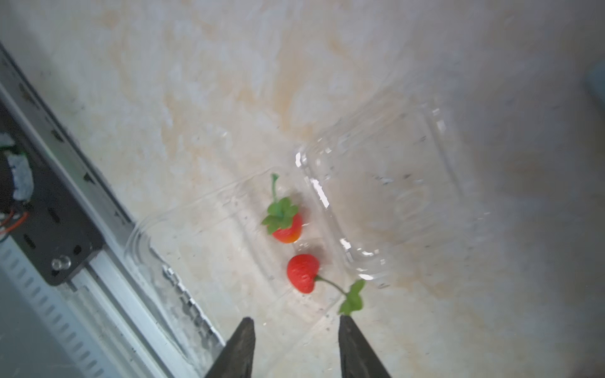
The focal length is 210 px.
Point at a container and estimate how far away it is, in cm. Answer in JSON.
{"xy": [372, 189], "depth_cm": 15.4}
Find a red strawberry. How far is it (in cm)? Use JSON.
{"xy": [303, 265], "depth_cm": 15.7}
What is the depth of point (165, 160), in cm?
17.2
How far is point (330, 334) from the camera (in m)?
0.175
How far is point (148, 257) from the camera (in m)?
0.188
